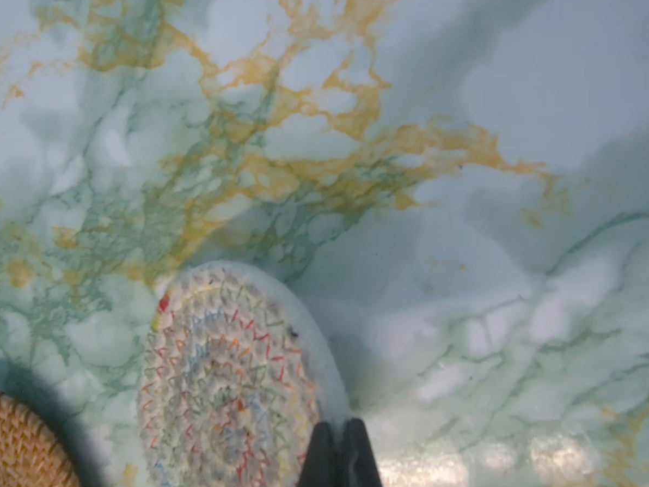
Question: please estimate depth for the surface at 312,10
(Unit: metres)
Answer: 0.114

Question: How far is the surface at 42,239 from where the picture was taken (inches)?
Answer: 6.5

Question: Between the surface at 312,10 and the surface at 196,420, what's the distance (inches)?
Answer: 5.4

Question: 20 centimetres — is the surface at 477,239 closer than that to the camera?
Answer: Yes

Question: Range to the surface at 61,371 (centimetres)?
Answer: 17.3

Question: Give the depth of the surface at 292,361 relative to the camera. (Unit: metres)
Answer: 0.102

